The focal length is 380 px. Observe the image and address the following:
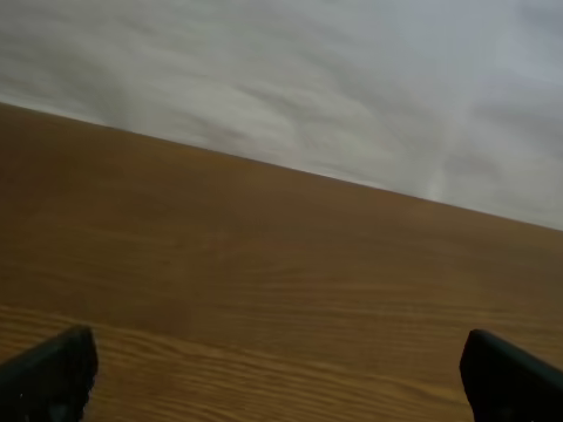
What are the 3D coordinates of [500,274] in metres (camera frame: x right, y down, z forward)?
(0.285, 0.083, 0.498)

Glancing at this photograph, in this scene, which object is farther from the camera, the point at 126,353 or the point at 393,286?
the point at 393,286

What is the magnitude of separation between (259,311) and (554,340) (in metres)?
0.317

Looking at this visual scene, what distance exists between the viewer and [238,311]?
1.112 feet

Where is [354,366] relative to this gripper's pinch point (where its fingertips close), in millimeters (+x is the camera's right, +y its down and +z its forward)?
(62, 93, 219)

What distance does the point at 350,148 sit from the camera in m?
0.625

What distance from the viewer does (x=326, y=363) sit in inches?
12.26

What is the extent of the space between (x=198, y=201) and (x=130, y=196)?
0.082 m

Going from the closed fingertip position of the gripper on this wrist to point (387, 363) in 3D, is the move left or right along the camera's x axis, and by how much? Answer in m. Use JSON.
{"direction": "right", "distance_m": 0.092}

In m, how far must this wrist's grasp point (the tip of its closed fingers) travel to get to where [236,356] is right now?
0.218

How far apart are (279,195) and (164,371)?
323 mm

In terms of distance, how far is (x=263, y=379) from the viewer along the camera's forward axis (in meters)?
0.286

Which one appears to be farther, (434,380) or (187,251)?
(187,251)

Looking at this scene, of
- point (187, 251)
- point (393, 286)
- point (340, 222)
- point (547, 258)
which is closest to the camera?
point (187, 251)

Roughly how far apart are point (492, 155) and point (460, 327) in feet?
1.146

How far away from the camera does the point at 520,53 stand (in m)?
0.545

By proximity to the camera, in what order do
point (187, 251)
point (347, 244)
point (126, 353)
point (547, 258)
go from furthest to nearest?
point (547, 258)
point (347, 244)
point (187, 251)
point (126, 353)

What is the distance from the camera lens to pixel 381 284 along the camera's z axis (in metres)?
0.422

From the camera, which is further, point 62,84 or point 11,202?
point 62,84

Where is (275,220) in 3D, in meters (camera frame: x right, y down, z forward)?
(-0.008, 0.013, 0.487)

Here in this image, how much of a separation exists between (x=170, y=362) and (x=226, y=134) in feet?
1.376

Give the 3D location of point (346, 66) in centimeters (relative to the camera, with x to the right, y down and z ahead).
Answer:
(9.6, -21.5, 56.5)

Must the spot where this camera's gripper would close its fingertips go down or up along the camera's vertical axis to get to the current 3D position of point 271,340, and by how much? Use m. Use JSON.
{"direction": "down", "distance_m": 0.073}

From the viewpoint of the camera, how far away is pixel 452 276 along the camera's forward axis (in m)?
0.469

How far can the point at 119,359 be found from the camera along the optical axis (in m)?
0.271

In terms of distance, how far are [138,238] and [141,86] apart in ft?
1.013

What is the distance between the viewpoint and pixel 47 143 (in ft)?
1.727
